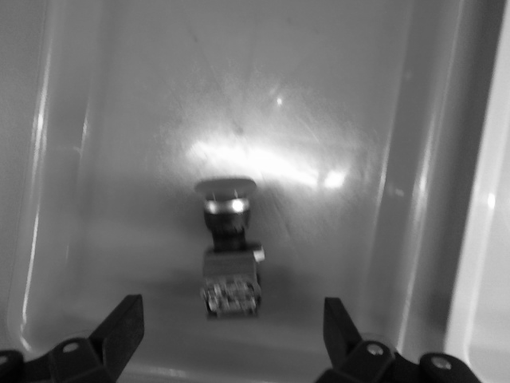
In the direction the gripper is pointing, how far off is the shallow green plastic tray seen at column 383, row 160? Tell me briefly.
Still 0.061 m.
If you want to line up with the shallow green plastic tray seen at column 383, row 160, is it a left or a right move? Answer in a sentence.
It's right for the shallow green plastic tray seen at column 383, row 160.
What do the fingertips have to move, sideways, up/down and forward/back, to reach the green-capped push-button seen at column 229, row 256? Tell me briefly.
Estimate: 0.006 m left, 0.017 m up and 0.031 m forward.
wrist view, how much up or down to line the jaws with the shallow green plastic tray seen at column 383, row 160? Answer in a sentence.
Offset is 0.076 m up.
